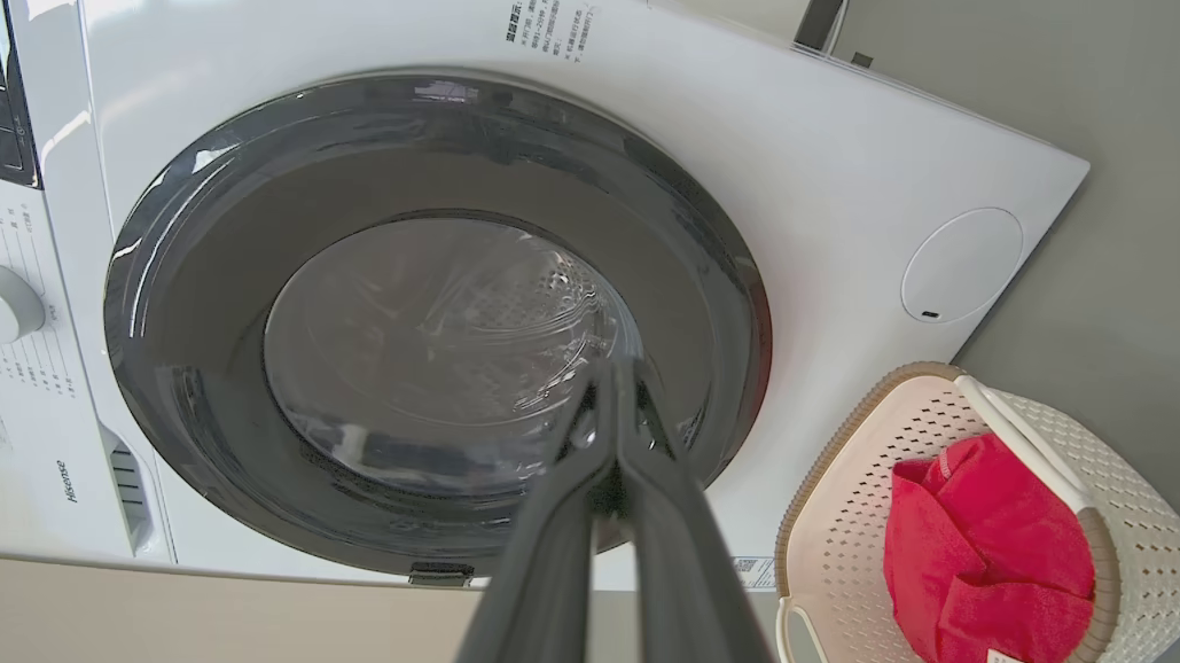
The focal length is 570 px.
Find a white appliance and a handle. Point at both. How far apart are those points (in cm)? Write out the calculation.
White appliance: pixel (393, 169), depth ≈ 35.4 cm
Handle: pixel (1005, 421), depth ≈ 36.0 cm
Gap in the image plane ≈ 42.3 cm
Depth gap = 36.0 − 35.4 = 0.6 cm
Straight-line distance = √(gap in the image plane² + depth gap²) = √(42.3² + 0.6²) = 42.3 cm
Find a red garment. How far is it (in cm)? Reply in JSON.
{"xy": [990, 564], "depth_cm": 44.1}
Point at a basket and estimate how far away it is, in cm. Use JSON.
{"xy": [928, 407], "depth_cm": 48.3}
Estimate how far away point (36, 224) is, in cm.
38.9
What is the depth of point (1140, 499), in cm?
35.2
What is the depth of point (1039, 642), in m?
0.388
